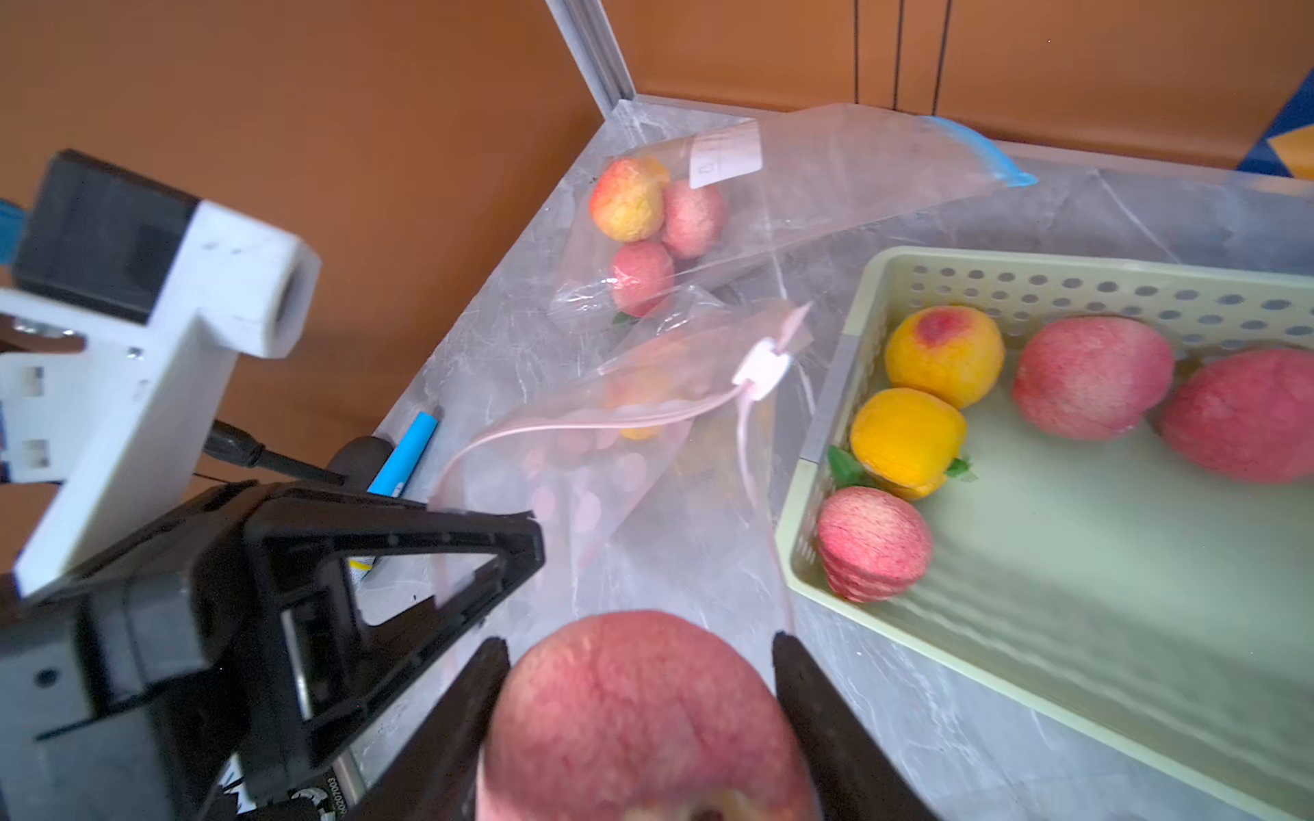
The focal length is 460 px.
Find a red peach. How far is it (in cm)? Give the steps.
Location: (640, 725)
Edge pixels: (493, 715), (783, 715)
Size in the image = 783 − 493 = 290 px
Actual size ≈ 4.6 cm
Depth = focal length × actual size ÷ size in the image = 460 × 4.6 ÷ 290 = 7.3 cm
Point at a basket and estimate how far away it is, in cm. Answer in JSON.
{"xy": [1115, 591], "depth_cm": 24.9}
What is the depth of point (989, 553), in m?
0.278
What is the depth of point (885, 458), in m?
0.273
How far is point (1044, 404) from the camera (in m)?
0.262
